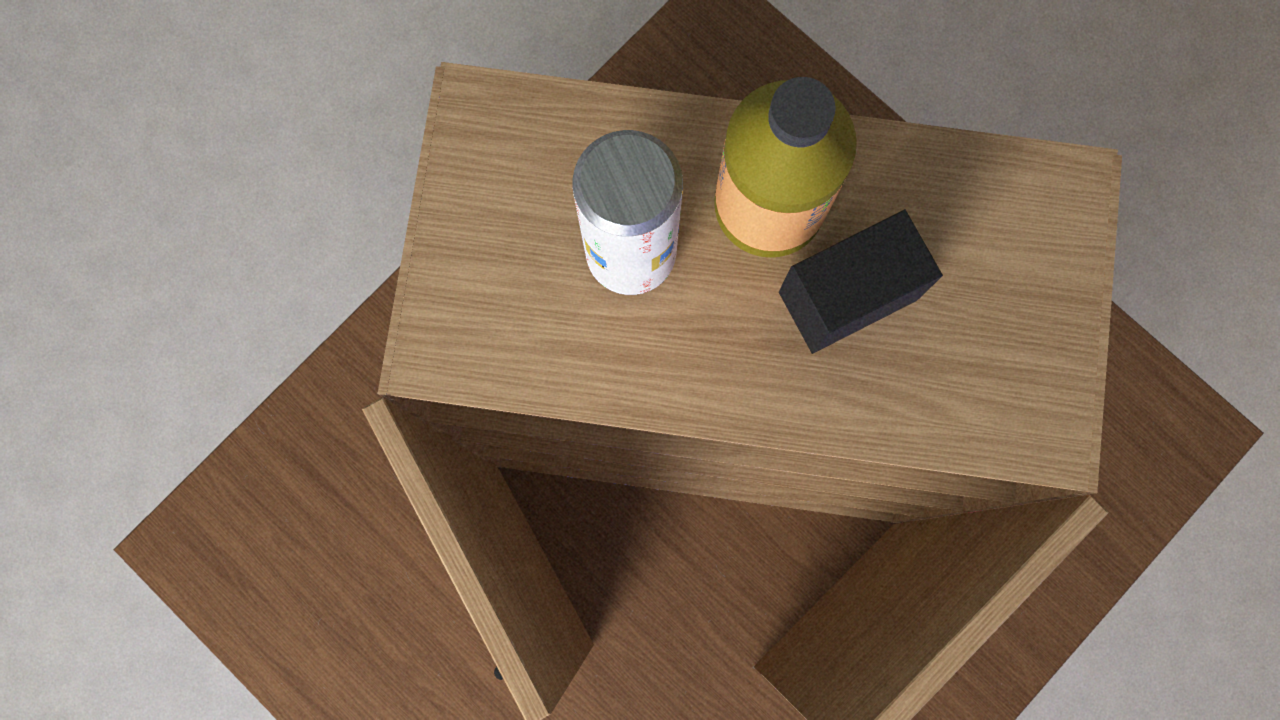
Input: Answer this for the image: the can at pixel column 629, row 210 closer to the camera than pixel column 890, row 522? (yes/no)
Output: yes
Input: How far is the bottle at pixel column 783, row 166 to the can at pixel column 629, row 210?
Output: 8.0 cm
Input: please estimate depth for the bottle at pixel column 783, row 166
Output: 57.2 cm
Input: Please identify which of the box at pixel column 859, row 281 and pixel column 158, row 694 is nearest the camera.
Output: the box at pixel column 859, row 281
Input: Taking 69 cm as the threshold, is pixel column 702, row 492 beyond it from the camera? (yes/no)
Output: yes
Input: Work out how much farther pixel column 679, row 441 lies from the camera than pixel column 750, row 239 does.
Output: 14.4 cm
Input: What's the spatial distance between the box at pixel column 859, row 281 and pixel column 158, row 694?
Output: 186.2 cm
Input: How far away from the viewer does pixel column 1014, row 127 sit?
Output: 225.0 cm
